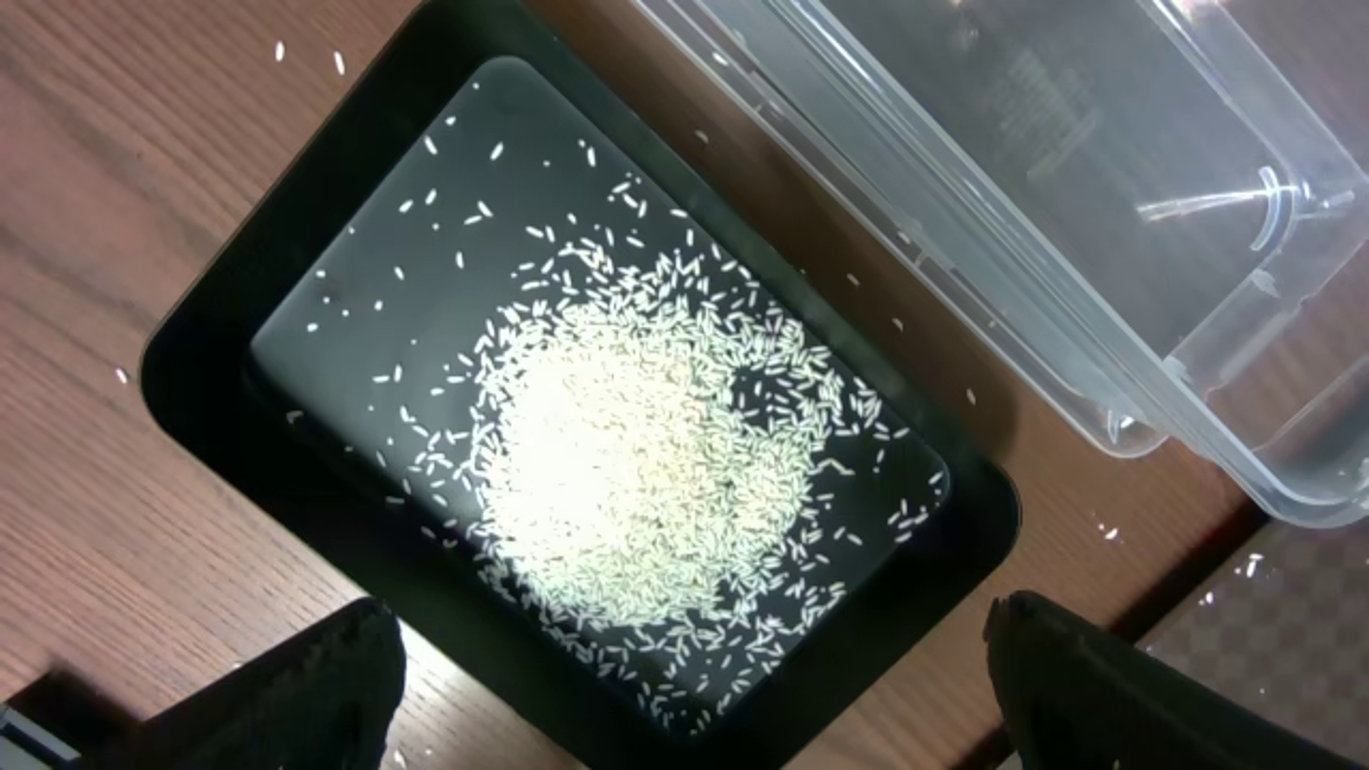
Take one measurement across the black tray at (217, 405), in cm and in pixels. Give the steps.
Real span ~ 27.9 cm
Edges: (291, 167), (848, 702)
Apparent span = sqrt((848 - 291)**2 + (702 - 167)**2) = 772 px
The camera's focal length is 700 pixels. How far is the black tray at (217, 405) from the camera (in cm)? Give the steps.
Distance from the camera = focal length * real span / apparent span = 700 * 27.9 / 772 = 25.3 cm
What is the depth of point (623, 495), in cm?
28.2
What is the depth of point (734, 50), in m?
0.252
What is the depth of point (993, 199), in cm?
16.6
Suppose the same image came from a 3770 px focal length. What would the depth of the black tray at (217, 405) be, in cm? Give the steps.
Distance from the camera = focal length * real span / apparent span = 3770 * 27.9 / 772 = 136.2 cm
